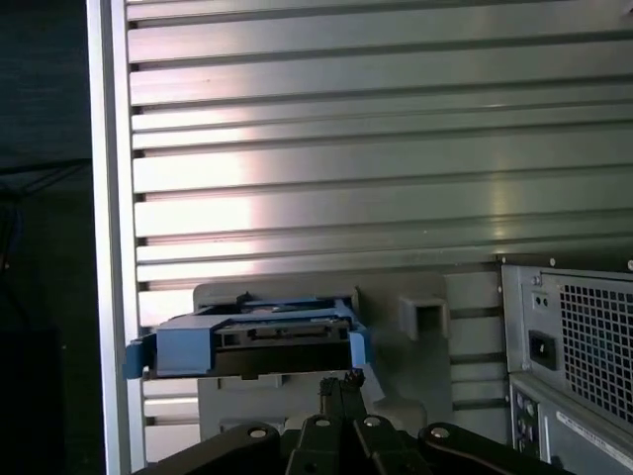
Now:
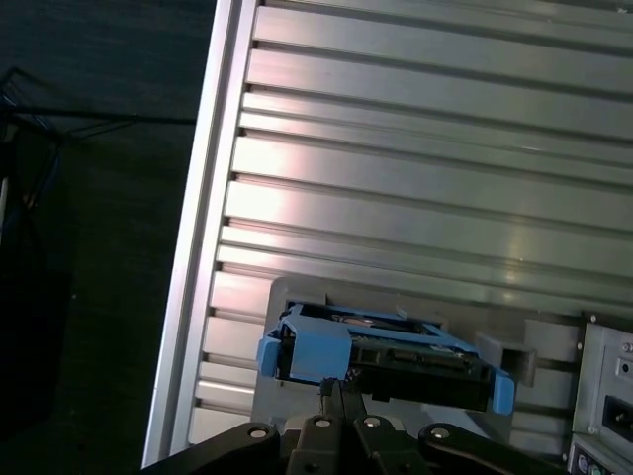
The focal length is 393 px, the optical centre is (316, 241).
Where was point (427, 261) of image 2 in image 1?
[339, 239]
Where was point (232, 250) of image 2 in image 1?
[153, 268]
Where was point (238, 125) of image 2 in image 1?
[133, 148]
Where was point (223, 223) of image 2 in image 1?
[137, 244]
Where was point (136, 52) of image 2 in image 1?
[75, 97]
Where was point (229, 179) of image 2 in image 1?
[135, 201]
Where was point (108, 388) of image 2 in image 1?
hidden
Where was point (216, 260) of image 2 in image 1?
[138, 281]
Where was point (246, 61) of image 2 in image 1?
[128, 85]
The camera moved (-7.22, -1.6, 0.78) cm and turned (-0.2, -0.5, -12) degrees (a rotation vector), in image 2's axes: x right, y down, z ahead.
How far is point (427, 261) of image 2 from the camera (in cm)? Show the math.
Same point in image 1: (339, 239)
Lens distortion: small
With the camera's turn undone = (339, 239) rotated by (0.2, 0.5, 12) degrees = (342, 243)
Parallax in x = 342 - 427 = -85 px
Pixels from centre = 342 - 316 = 26 px
Depth = (focal length · move right - pixels from centre · move ahead) / parallax = (393 · (-7.22) - 26 · 0.78) / (-85) = (-2837.46 - 20.28) / (-85) = -2857.74 / (-85) = 33.6 cm
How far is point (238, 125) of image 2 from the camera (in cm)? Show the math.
Same point in image 1: (133, 148)
Lens distortion: small
With the camera's turn undone = (133, 148) rotated by (0.2, 0.5, 12) degrees = (160, 111)
Parallax in x = 160 - 238 = -78 px
Pixels from centre = 160 - 316 = -156 px
Depth = (focal length · move right - pixels from centre · move ahead) / parallax = (393 · (-7.22) - (-156) · 0.78) / (-78) = (-2837.46 - (-121.68)) / (-78) = -2715.78 / (-78) = 34.8 cm
